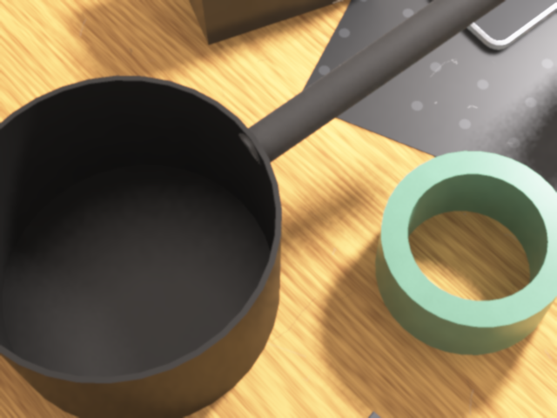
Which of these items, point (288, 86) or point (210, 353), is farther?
point (288, 86)

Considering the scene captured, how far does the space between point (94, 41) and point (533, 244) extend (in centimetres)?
31.2

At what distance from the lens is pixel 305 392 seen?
56.1cm

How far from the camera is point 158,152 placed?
60.8 centimetres

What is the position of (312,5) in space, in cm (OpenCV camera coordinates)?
(2.3, -13.5, 66.8)

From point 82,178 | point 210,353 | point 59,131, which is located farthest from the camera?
point 82,178

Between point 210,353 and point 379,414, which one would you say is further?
point 379,414

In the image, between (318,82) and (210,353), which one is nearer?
(210,353)

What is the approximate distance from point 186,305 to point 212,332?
0.074 feet

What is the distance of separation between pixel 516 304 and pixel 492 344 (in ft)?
0.113

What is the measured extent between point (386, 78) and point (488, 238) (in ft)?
0.422

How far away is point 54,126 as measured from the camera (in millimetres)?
560

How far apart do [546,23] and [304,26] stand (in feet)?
0.526

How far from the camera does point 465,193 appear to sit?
0.587 m

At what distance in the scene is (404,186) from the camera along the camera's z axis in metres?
0.562

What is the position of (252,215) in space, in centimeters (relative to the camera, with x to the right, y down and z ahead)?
(-1.5, 0.4, 60.5)

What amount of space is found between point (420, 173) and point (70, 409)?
0.761ft

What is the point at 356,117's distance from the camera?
637mm

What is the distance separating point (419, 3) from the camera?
675 mm

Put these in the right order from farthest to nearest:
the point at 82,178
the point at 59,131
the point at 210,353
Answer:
the point at 82,178
the point at 59,131
the point at 210,353

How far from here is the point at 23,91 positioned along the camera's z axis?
65.1cm

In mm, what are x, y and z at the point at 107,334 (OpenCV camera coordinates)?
(-97, 72, 574)

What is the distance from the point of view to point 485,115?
63.6 centimetres
